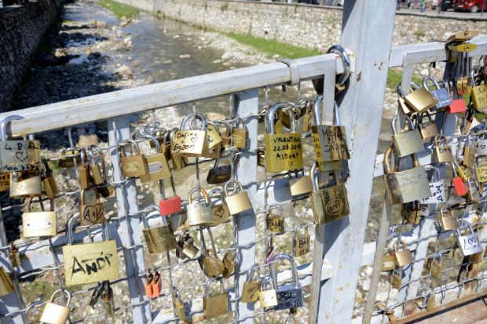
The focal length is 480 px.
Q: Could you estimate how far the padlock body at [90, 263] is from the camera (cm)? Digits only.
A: 62.6
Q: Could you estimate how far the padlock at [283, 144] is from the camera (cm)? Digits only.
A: 67.4
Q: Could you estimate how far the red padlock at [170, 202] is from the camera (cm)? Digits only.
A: 65.9
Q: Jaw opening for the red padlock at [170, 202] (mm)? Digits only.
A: 27
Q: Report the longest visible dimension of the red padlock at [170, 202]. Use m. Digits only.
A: 0.053
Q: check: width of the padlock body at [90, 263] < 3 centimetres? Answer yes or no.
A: No.
